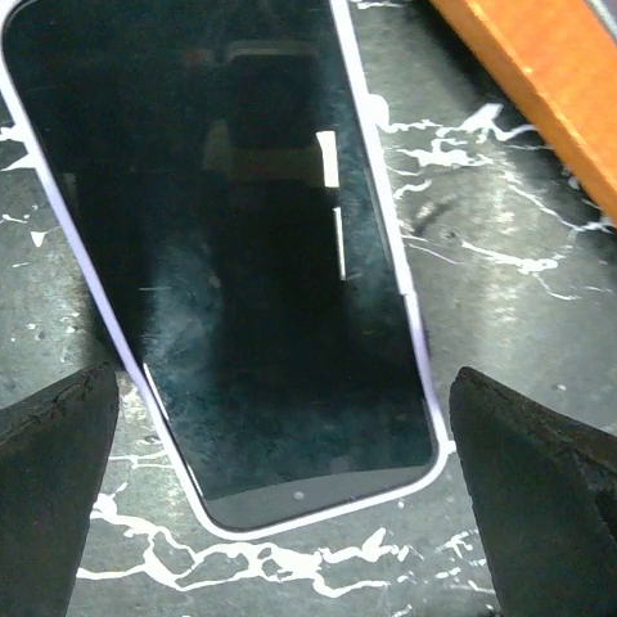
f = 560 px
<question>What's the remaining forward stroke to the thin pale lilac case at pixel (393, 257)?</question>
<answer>1.7 cm</answer>
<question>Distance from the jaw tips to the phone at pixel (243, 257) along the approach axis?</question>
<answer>1.4 cm</answer>
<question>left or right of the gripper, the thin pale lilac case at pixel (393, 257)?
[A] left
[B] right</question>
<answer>[B] right</answer>
